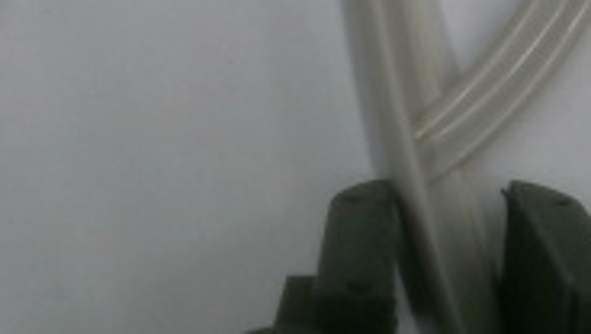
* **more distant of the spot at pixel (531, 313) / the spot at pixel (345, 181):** the spot at pixel (345, 181)
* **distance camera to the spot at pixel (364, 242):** 7.7 cm
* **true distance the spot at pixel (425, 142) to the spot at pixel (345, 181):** 1.4 cm
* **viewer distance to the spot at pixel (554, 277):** 6.9 cm
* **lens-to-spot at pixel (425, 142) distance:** 8.8 cm
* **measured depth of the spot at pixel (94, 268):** 11.3 cm
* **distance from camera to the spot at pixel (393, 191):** 8.8 cm
